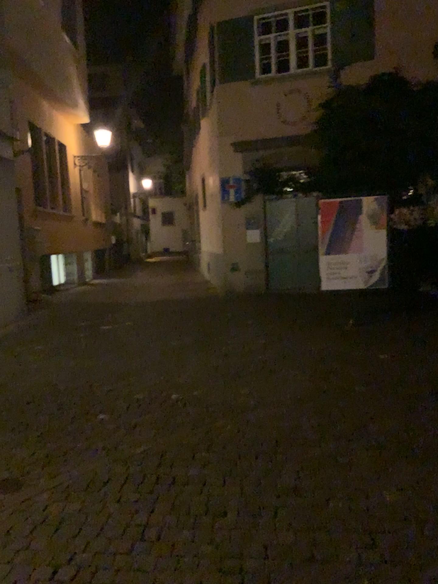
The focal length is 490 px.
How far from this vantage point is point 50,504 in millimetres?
2730

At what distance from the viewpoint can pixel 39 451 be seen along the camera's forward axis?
3.37 metres

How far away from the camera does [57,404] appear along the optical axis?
167 inches

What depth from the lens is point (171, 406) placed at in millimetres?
4227

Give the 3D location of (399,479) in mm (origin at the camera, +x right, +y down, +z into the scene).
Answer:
(1115, 1191, 3016)

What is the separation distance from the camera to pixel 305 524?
101 inches

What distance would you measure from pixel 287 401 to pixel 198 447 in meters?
1.18

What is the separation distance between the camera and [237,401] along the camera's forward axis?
4.34 metres

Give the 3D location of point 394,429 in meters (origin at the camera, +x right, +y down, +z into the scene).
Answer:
(1.35, 1.10, 3.76)

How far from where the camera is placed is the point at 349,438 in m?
3.59

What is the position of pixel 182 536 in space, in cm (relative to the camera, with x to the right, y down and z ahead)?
(-18, 125, 244)

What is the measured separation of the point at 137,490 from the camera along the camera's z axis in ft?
9.39

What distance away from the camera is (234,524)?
100 inches

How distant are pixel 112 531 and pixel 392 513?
150 centimetres

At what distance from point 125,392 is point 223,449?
147cm
